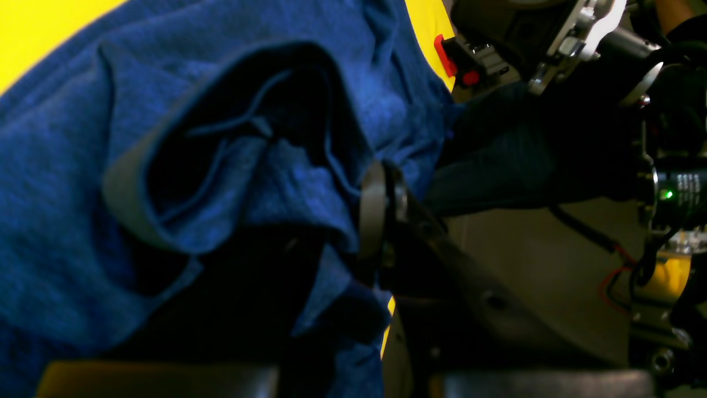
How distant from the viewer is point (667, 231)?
22.2cm

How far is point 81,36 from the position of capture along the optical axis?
96mm

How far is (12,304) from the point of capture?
80 millimetres

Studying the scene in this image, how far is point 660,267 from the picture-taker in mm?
230

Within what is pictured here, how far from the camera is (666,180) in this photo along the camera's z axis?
0.706ft

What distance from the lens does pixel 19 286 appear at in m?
0.08

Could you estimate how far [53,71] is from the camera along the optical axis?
9.1 cm

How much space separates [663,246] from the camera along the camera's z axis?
8.92 inches

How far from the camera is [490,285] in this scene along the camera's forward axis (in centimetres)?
6.6

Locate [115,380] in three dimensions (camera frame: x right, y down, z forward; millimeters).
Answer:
(-31, 23, 38)
